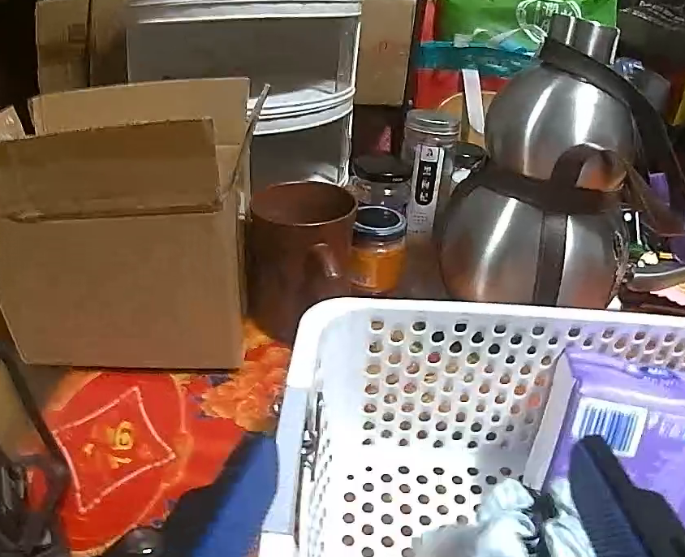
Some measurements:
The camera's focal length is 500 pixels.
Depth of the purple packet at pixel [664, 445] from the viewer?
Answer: 18.9 cm
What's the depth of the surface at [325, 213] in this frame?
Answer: 37.9 cm
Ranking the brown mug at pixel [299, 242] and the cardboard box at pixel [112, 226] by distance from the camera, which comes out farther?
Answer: The brown mug
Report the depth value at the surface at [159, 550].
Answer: 7.3 cm
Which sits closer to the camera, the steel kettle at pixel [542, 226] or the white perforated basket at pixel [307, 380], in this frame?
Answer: The white perforated basket
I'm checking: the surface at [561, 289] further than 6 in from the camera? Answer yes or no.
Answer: Yes
